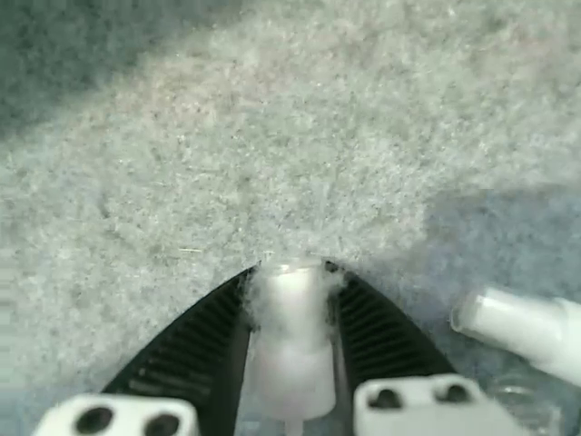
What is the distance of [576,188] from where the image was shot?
0.123m

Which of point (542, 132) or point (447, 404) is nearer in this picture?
point (447, 404)

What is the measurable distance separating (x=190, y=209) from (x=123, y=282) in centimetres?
3.6

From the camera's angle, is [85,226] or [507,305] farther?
[85,226]

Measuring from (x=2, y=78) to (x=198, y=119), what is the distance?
0.067 metres

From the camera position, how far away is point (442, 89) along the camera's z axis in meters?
0.122

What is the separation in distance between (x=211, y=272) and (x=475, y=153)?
0.303 ft

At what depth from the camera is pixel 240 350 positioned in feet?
0.342

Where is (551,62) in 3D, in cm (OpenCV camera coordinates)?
(7.5, -4.5, 11.8)

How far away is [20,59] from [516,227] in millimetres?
167

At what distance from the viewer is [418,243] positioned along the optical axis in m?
0.130

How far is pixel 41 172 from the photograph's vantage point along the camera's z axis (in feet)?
0.454

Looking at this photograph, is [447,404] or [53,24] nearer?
[447,404]

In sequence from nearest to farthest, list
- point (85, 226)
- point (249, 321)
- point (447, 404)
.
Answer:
point (447, 404) → point (249, 321) → point (85, 226)

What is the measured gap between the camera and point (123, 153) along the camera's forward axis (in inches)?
5.31

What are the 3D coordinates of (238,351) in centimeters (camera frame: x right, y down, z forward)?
(-1.3, 3.3, 10.2)

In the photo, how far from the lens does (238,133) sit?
0.130 metres

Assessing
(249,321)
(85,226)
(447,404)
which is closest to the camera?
(447,404)

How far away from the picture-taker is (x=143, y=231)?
0.454 ft

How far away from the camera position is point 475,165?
4.92 inches

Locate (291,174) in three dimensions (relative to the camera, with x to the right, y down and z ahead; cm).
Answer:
(0.1, -1.4, 13.1)

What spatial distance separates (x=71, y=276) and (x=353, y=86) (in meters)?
0.115

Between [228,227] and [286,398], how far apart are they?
55 millimetres
